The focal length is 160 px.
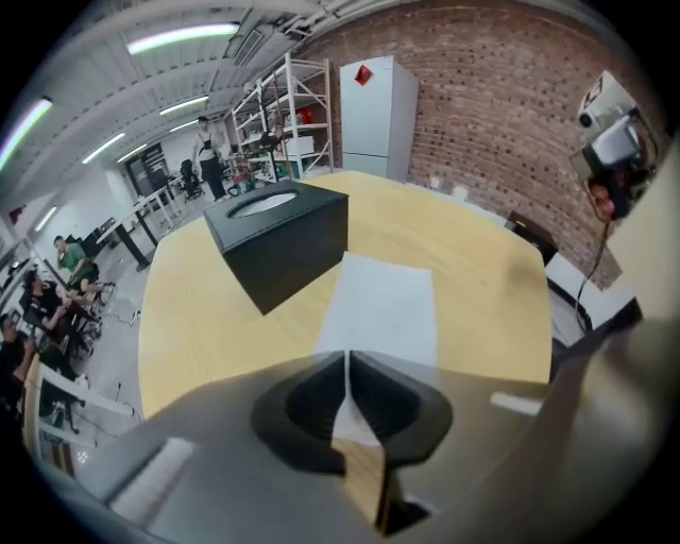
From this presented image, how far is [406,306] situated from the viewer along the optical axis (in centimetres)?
14.6

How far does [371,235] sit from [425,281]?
4.05 inches

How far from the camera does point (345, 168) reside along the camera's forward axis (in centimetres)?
151.2

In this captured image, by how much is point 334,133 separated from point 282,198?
8.803 ft

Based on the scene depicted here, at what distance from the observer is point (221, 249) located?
93 millimetres

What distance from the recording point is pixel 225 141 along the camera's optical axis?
4292mm

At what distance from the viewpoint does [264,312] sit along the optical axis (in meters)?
0.140

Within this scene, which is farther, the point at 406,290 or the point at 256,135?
the point at 256,135

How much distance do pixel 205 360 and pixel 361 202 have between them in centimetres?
34.8

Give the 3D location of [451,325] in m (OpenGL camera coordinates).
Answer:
(0.100, -0.050, -0.129)

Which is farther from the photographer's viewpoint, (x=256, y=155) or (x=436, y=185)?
(x=256, y=155)

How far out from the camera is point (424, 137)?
1264 millimetres

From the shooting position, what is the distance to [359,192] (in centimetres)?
35.9

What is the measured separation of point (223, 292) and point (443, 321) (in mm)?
236

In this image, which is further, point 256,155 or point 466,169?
point 256,155

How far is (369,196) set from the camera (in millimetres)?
342

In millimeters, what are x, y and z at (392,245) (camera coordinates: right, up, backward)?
(66, 36, -212)
